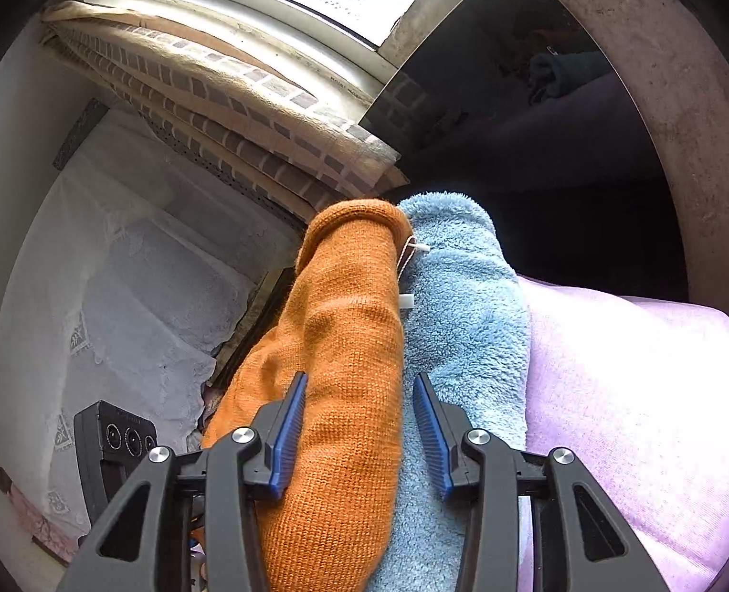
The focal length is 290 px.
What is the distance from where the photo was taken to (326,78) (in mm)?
427

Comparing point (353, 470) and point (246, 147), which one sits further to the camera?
point (246, 147)

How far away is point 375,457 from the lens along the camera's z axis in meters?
0.078

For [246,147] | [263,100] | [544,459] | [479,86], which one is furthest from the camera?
[246,147]

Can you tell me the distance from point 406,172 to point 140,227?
820 mm

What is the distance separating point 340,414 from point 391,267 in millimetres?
62

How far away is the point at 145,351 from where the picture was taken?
0.695 metres

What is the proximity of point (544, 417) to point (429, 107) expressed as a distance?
1.211 feet

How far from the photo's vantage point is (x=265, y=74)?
0.998ft

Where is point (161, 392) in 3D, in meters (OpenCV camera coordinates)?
(-0.627, 0.292, 0.714)

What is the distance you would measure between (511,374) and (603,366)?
0.047 metres

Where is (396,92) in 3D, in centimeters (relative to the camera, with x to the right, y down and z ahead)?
(4.2, -27.1, 32.2)

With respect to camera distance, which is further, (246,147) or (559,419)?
(246,147)

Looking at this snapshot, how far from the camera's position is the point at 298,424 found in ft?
0.291

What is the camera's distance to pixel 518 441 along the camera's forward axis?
8.7 cm

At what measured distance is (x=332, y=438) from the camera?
80 mm

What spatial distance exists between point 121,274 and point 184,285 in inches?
9.52

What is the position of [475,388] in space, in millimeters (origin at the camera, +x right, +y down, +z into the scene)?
(42, 35, 102)

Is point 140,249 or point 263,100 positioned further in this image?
point 140,249

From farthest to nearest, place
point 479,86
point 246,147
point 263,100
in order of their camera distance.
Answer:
point 246,147 > point 263,100 > point 479,86

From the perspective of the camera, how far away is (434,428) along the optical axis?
8.4 cm

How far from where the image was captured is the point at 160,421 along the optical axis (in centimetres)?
72.1

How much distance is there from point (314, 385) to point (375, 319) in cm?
3.2
